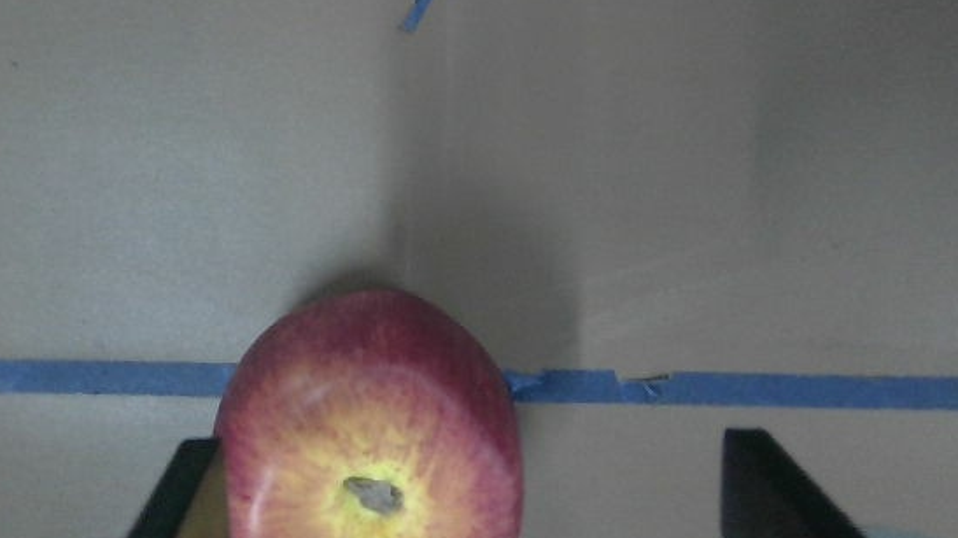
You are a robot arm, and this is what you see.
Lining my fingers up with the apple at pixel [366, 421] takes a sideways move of 2.0 centimeters to the left.
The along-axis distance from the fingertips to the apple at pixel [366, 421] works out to 0.7 centimeters.
